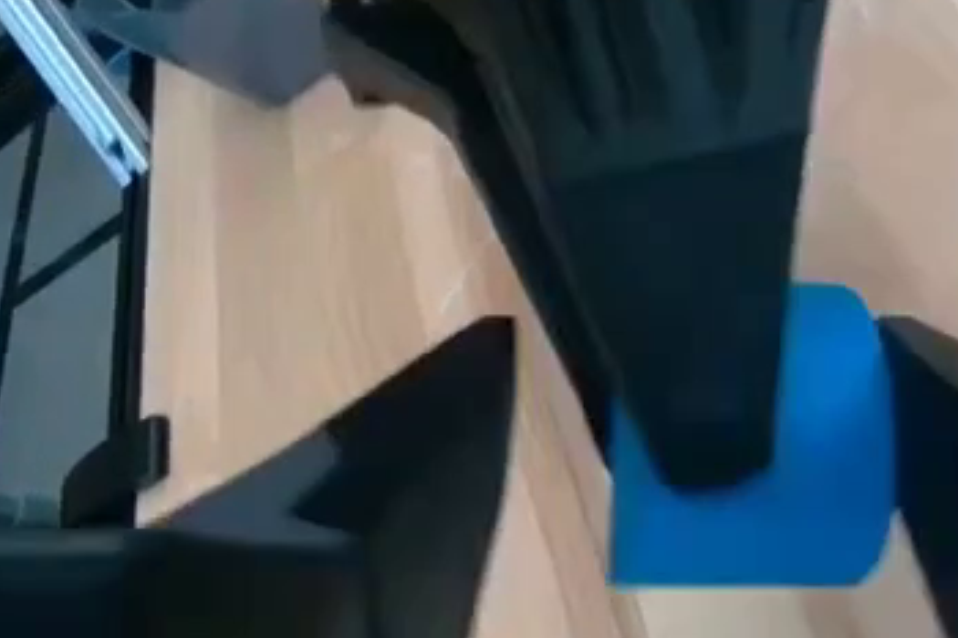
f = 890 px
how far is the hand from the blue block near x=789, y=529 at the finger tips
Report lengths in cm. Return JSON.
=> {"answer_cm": 2.4}
